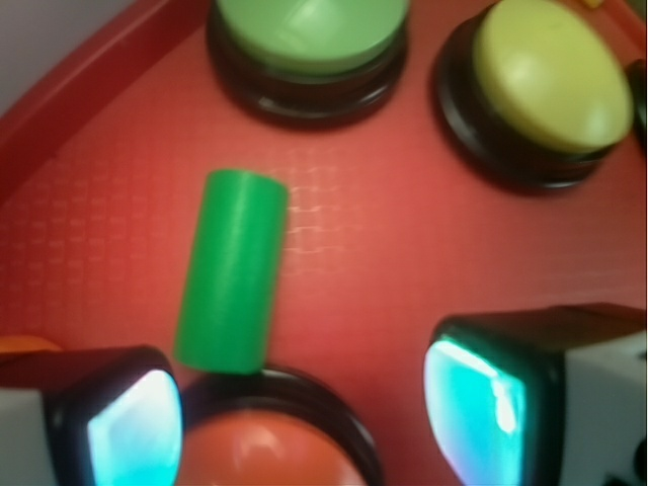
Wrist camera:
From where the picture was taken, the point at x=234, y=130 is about 6.0 in away.
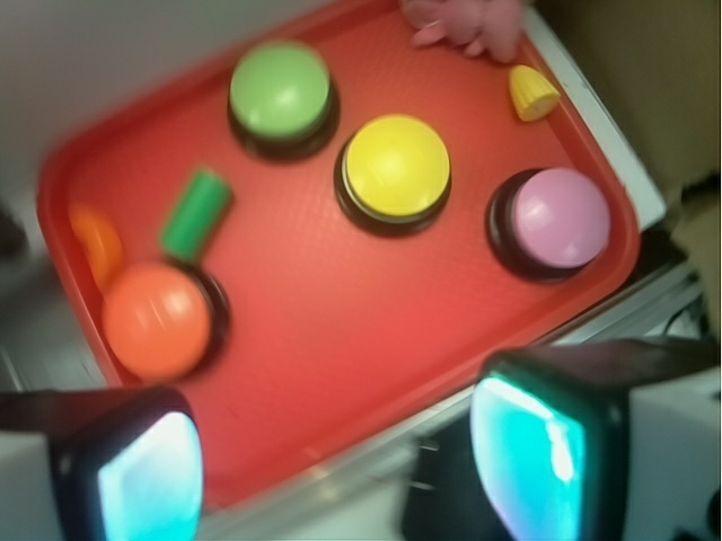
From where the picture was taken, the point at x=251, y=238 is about 12.4 in away.
